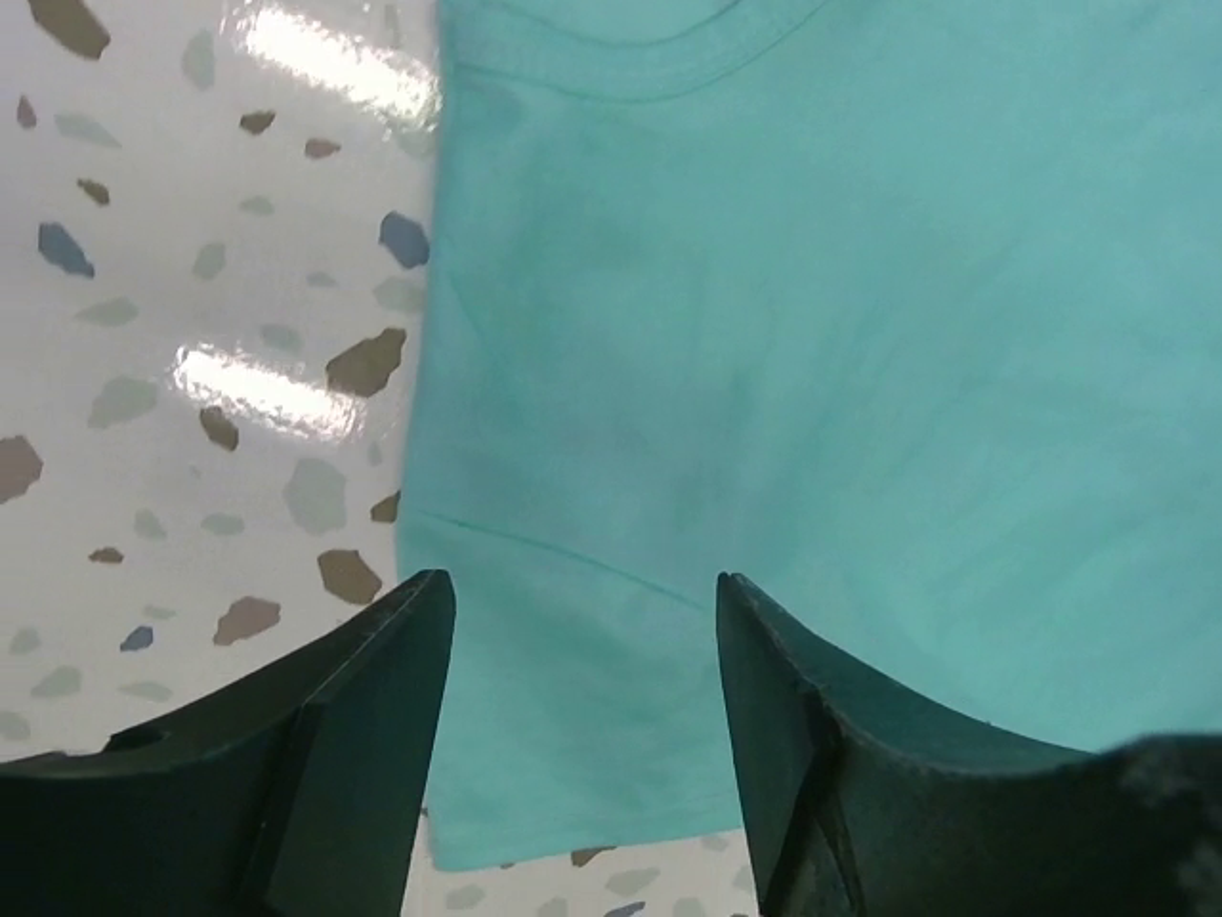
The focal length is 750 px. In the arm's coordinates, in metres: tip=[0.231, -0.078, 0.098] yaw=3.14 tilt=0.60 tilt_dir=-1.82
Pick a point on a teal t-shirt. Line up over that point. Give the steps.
Teal t-shirt: at (825, 297)
Spot straight below the gripper: (547, 472)
Error right in the image ≈ 0.088 m
Error up in the image ≈ 0.053 m
Image right, in the arm's axes = (cos(yaw), sin(yaw)) = (cos(3.14), sin(3.14)) = (-1.000, 0.002)
Image up, in the arm's axes = (-sin(yaw), cos(yaw)) = (-0.002, -1.000)
Move = error right × image right + error up × image up = 0.088 × (-1.000, 0.002) + 0.053 × (-0.002, -1.000) = (-0.088, -0.053) m
Target = tip + move = (0.231, -0.078) + (-0.088, -0.053) = (0.143, -0.131) m
Length of the move = √((-0.088)² + (-0.053)²) = 0.103 m
Already lined up (within 0.02 m)? 0.103 ≥ 0.02, so no
